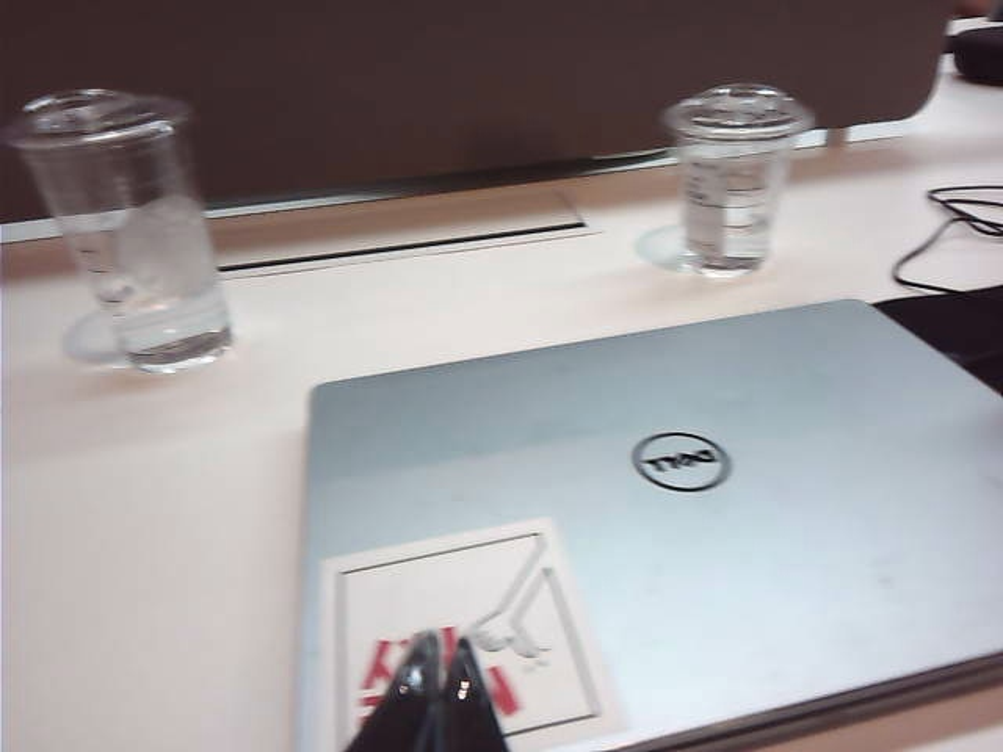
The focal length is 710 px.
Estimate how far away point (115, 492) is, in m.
0.354
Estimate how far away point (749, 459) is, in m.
0.317
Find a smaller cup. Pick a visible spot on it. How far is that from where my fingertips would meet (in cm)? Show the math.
Where the fingertips would meet: at (445, 663), depth ≈ 9.5 cm
Smaller cup: at (737, 129), depth ≈ 45.3 cm
Ahead = object depth - fingertip depth = 45.3 - 9.5 = 35.8 cm
Right of the fingertips ≈ 15.0 cm
Down from the fingertips ≈ -19.6 cm
Distance = √(ahead² + right² + down²) = √(35.8² + 15.0² + (-19.6)²) = 43.5 cm
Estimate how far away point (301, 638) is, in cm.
25.8
